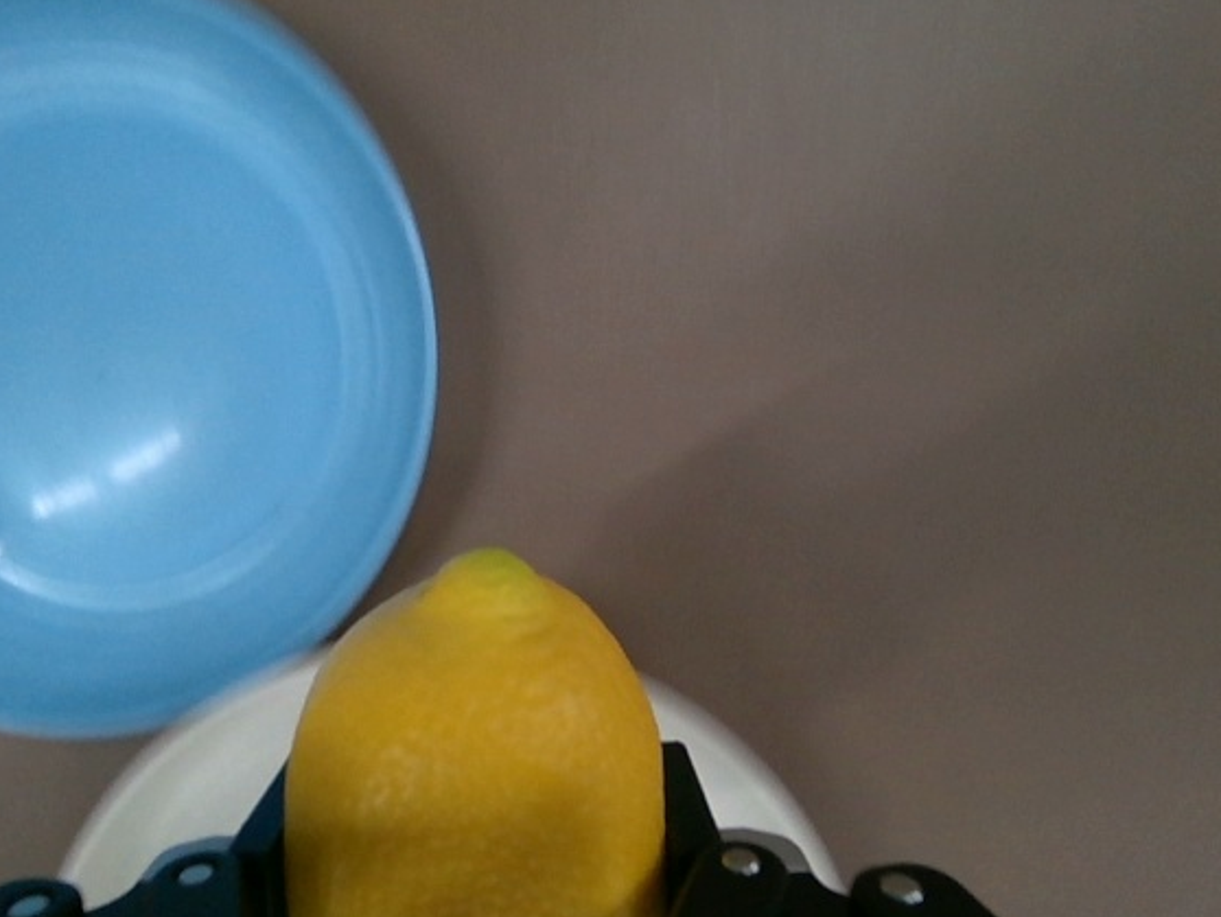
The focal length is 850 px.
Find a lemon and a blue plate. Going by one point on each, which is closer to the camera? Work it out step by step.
Lemon: at (478, 795), depth: about 11.4 cm
Blue plate: at (136, 331), depth: about 22.3 cm
Compare the depths: 11.4 < 22.3
Answer: lemon
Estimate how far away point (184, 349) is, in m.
0.224
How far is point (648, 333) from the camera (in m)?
0.241
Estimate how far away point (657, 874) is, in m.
0.121
